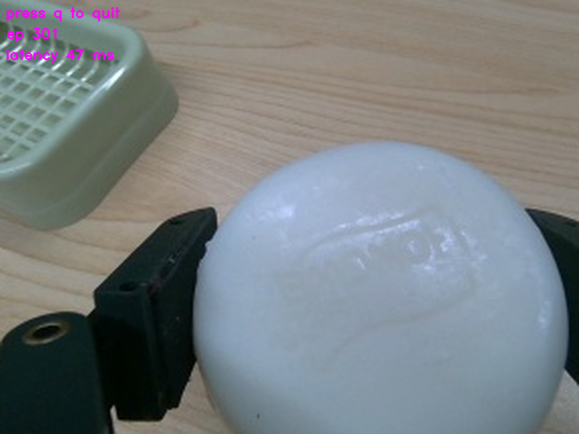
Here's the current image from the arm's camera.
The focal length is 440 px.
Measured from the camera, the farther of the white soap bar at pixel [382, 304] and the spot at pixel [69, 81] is the spot at pixel [69, 81].
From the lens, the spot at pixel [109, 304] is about 7.1 cm away.
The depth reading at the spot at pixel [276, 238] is 7.7 cm.
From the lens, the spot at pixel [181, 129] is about 19.8 cm away.
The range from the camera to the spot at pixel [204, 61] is 22.0 cm.
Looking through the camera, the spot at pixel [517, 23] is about 19.9 cm away.
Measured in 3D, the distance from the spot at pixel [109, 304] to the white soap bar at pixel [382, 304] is 4.3 cm.
